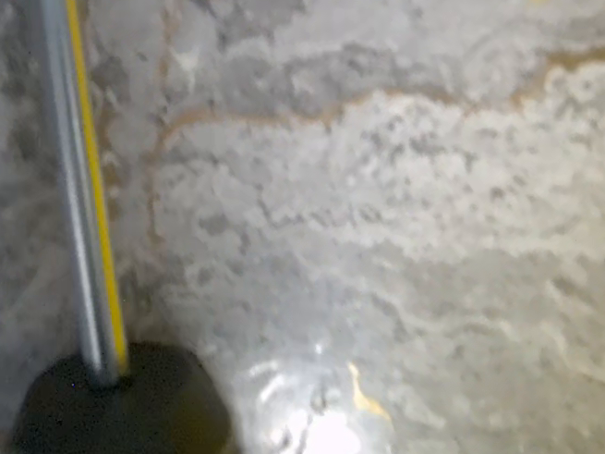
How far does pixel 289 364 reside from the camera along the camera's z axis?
10.1 cm

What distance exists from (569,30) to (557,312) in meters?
0.042

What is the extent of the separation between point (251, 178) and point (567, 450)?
0.071 meters

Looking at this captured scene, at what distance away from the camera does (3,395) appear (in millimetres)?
88

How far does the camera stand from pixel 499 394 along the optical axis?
114mm

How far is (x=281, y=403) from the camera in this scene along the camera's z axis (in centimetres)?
10.2

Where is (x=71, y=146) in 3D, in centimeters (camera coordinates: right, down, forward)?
(-3.1, -1.0, 7.9)

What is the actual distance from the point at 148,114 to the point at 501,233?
0.058 m

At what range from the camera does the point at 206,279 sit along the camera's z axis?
9.4 cm

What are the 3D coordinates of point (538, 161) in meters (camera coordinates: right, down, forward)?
(0.035, -0.010, 0.106)

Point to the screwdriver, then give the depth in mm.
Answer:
(55, 10), 75 mm

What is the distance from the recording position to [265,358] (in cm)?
10.0

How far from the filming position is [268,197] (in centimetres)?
9.4

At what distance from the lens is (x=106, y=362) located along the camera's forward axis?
8.4cm
